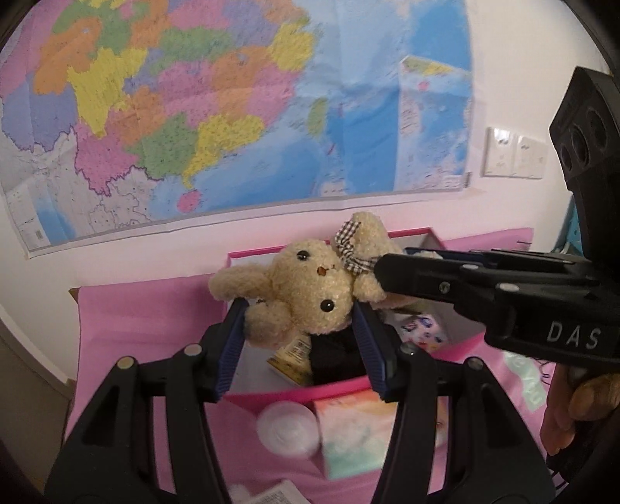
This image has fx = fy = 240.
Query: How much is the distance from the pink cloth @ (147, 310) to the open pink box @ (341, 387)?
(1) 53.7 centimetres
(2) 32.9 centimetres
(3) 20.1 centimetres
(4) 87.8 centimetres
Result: (2) 32.9 centimetres
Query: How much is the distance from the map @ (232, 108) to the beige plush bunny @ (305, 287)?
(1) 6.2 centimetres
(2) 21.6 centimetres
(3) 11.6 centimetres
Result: (2) 21.6 centimetres
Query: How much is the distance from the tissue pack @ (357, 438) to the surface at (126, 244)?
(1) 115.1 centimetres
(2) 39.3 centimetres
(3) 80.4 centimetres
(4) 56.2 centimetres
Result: (2) 39.3 centimetres
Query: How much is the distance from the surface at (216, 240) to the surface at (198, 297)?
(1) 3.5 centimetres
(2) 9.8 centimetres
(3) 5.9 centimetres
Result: (2) 9.8 centimetres
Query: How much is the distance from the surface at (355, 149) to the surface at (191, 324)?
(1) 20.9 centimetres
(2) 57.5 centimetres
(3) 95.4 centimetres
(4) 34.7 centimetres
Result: (4) 34.7 centimetres
